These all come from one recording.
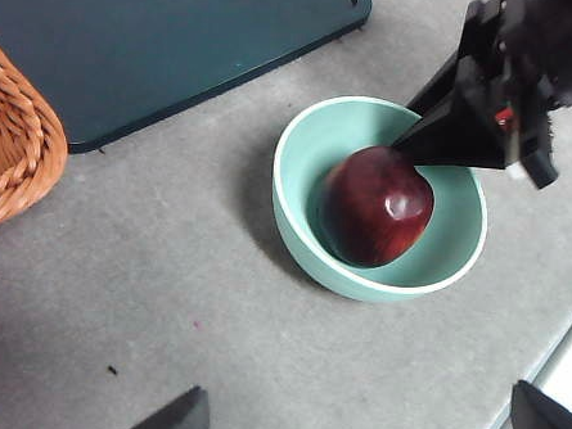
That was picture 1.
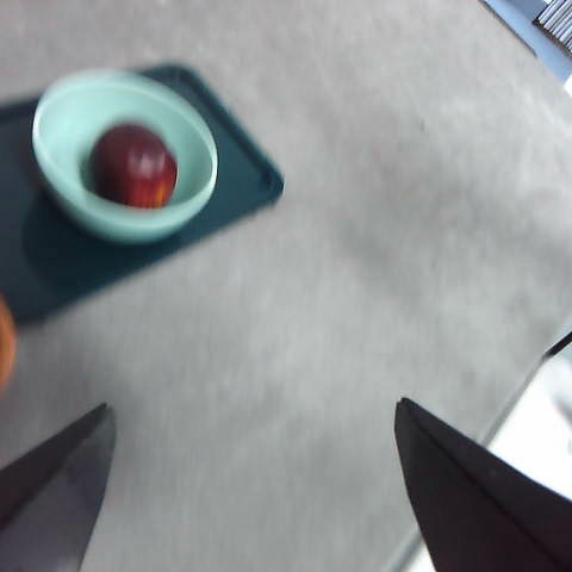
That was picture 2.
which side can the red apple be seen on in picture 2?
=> left
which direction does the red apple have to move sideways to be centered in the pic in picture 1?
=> left
